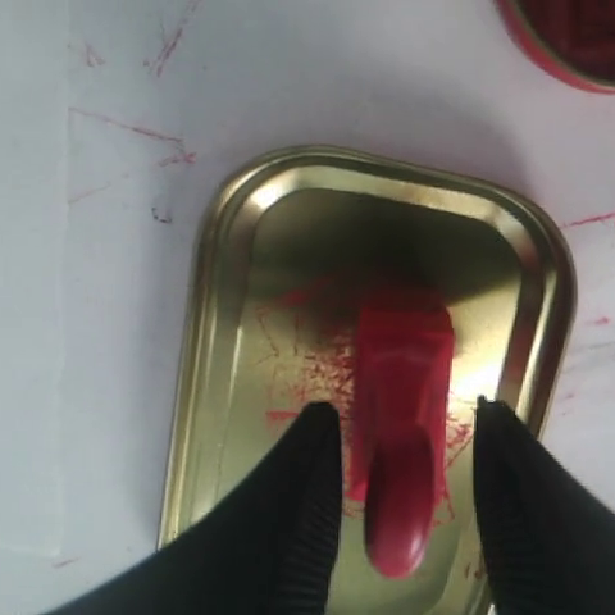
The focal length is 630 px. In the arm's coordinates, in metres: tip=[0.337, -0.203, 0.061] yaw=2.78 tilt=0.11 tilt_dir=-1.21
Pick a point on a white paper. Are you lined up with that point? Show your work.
White paper: pixel (30, 28)
Spot straight below the gripper: (407, 447)
Offset right in the image: about -0.082 m
Offset up in the image: about 0.078 m
Image right, in the arm's axes = (cos(yaw), sin(yaw)) = (cos(2.78), sin(2.78)) = (-0.935, 0.354)
Image up, in the arm's axes = (-sin(yaw), cos(yaw)) = (-0.354, -0.935)
Move = offset right * image right + offset up * image up = -0.082 * (-0.935, 0.354) + 0.078 * (-0.354, -0.935) = (0.049, -0.102) m
New position = tip + move = (0.337, -0.203) + (0.049, -0.102) = (0.386, -0.305) m
Distance to move = sqrt(0.049^2 + (-0.102)^2) = 0.113 m
Lined up (within 0.02 m)? 0.113 >= 0.02, so no
